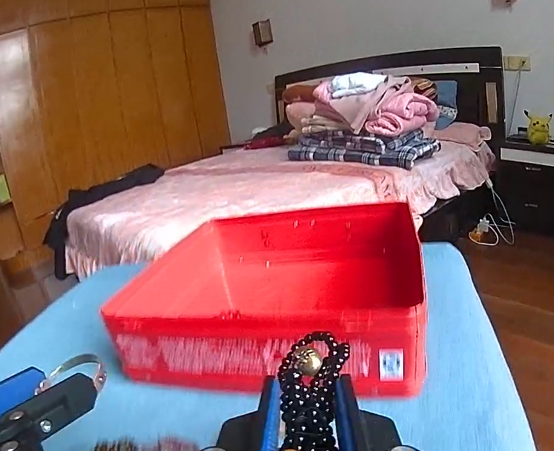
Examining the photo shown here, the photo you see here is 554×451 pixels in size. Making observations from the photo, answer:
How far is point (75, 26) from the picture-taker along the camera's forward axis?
2.650 metres

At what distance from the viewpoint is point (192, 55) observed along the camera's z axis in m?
3.517

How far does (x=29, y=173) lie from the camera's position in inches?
103.06

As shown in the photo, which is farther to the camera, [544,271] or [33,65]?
[33,65]

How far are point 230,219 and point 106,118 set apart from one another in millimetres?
3140

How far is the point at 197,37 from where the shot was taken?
3.515m

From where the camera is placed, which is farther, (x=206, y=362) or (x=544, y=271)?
(x=544, y=271)

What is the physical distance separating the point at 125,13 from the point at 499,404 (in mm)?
3878

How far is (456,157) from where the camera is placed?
1.611 meters

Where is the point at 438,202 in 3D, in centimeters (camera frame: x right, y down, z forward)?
(67.5, -11.4, 147.0)

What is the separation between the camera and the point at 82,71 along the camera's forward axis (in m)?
2.797

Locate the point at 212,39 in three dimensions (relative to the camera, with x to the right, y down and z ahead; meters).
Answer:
(-0.709, -2.022, 3.631)

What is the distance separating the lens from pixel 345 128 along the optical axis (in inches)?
56.20

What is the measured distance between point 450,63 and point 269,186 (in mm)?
1661

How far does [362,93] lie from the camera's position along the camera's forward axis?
1.337m

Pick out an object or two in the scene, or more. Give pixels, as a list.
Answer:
- black beaded bracelet (309, 423)

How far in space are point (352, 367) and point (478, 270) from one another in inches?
54.94
